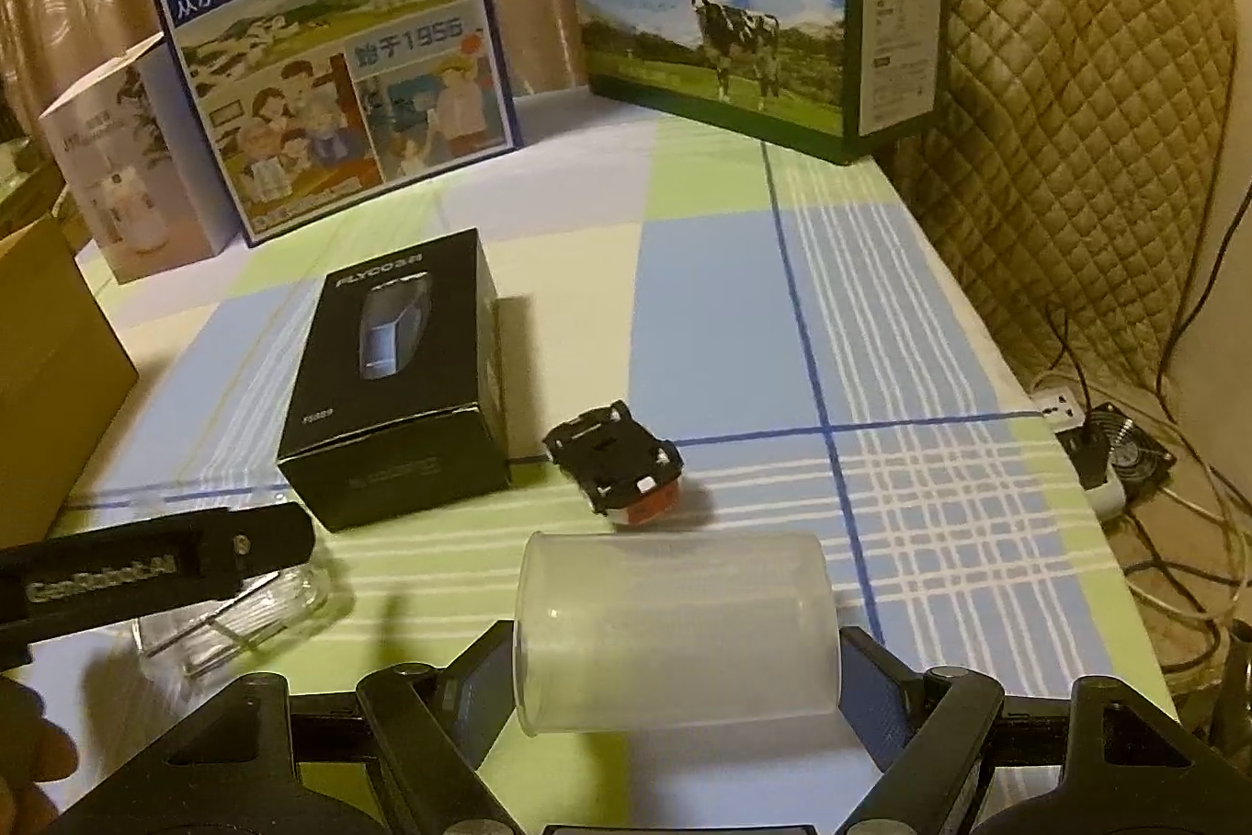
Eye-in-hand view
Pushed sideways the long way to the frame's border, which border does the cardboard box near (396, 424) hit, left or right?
Right.
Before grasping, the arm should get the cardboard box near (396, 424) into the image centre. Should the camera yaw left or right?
Left.
